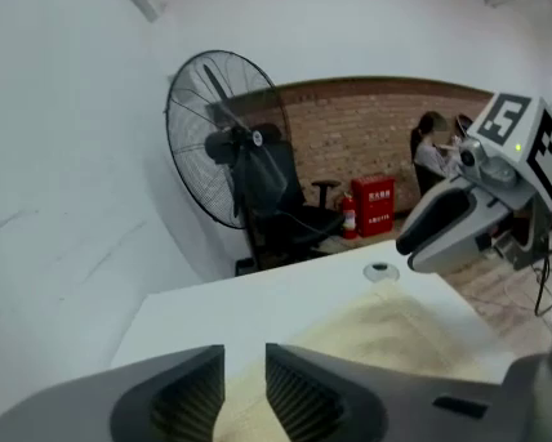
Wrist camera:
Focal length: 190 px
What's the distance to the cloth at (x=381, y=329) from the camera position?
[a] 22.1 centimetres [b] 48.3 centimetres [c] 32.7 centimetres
[a]
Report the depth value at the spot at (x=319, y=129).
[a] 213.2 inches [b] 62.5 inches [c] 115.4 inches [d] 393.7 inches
[b]
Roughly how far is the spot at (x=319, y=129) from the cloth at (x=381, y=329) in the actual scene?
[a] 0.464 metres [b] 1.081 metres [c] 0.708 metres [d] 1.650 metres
[d]
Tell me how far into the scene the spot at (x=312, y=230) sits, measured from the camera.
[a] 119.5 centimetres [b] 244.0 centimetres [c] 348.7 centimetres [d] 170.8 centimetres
[a]
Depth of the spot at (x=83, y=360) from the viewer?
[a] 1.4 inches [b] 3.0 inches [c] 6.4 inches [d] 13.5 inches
[c]
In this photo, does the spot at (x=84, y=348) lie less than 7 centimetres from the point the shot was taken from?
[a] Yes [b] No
[b]
